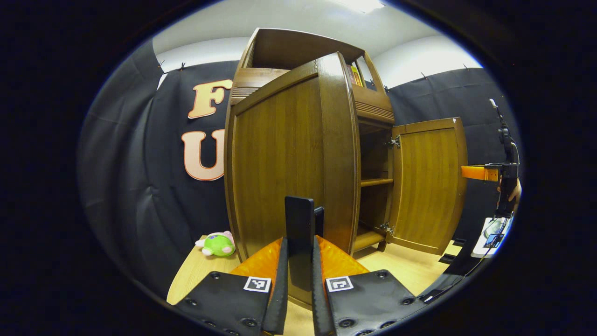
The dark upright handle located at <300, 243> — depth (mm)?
112

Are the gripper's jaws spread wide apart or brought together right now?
They look closed, or nearly so, around a dark upright piece in the middle.

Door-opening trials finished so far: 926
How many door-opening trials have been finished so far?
926 trials

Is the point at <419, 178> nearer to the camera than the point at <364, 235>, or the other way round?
point at <419, 178>

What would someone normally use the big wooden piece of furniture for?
Storing things

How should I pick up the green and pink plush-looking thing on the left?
Grip it gently around its middle, since it looks soft and would squash easily.

